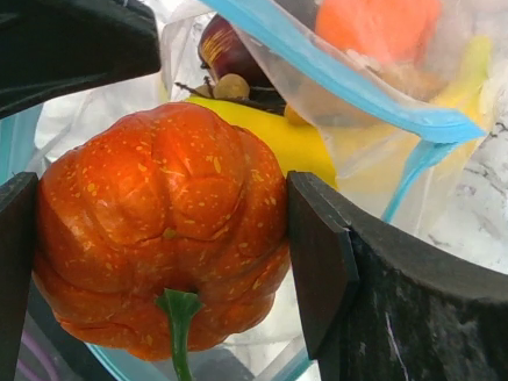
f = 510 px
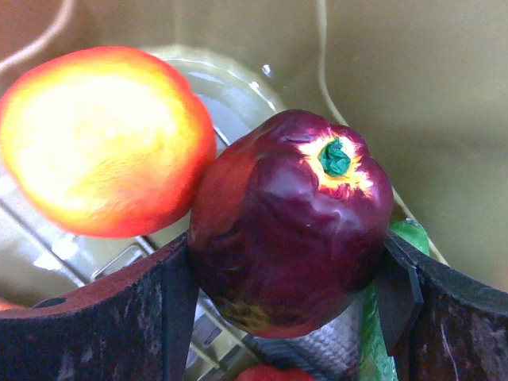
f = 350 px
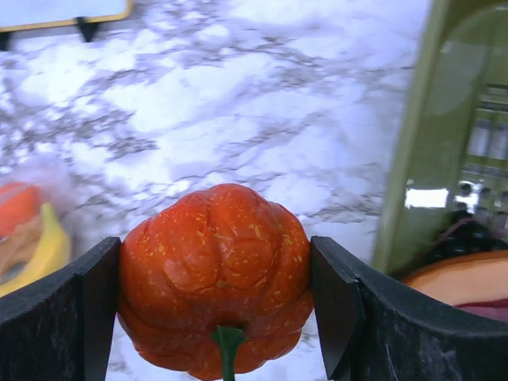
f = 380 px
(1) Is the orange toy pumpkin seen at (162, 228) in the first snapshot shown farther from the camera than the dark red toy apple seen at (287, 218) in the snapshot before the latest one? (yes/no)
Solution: Yes.
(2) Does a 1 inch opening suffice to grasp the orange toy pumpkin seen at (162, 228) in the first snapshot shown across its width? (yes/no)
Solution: No.
